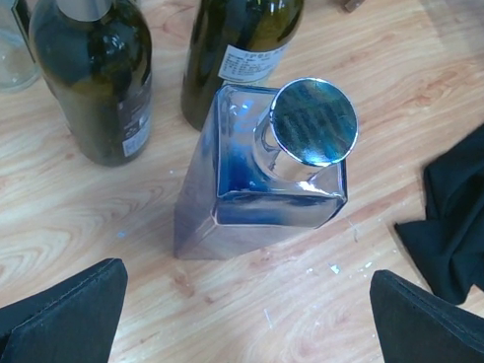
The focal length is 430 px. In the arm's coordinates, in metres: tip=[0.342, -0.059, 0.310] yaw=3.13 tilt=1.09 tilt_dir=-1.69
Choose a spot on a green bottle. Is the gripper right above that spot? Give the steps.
Green bottle: at (247, 22)
Spot straight below the gripper: (188, 295)
Offset right in the picture ≈ 0.017 m
Offset up in the picture ≈ 0.173 m
Picture right, in the arm's axes = (cos(yaw), sin(yaw)) = (cos(3.13), sin(3.13)) = (-1.000, 0.012)
Picture up, in the arm's axes = (-sin(yaw), cos(yaw)) = (-0.012, -1.000)
Move = offset right × picture right + offset up × picture up = 0.017 × (-1.000, 0.012) + 0.173 × (-0.012, -1.000) = (-0.019, -0.173) m
Target = tip + move = (0.342, -0.059) + (-0.019, -0.173) = (0.323, -0.232) m
Length of the move = √((-0.019)² + (-0.173)²) = 0.174 m
Lined up (within 0.02 m)? 0.174 ≥ 0.02, so no
